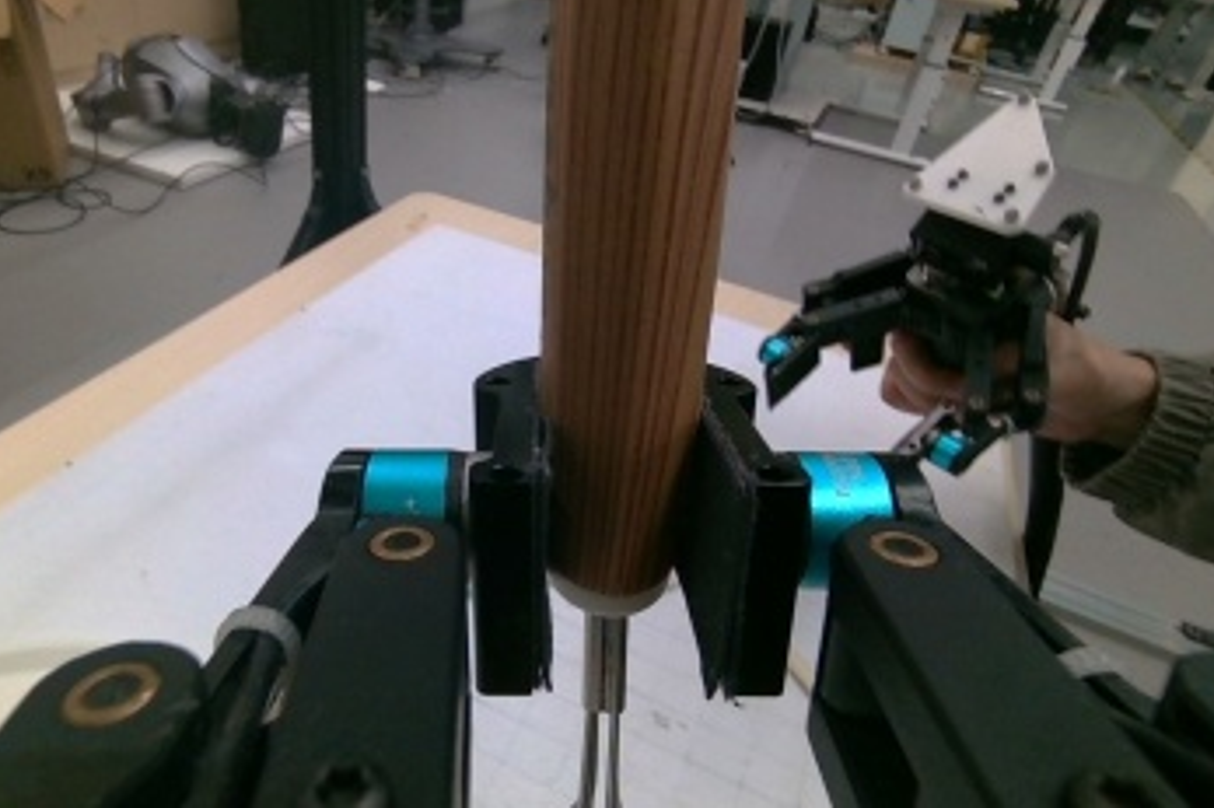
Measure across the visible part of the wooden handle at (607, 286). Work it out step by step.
True size ≈ 1.9 cm
Edges: (543, 282), (711, 294)
Size in the image = √((711 − 543)² + (294 − 282)²) = 168 px
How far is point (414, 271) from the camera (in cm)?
63.2
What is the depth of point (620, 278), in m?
0.081
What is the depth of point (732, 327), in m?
0.630
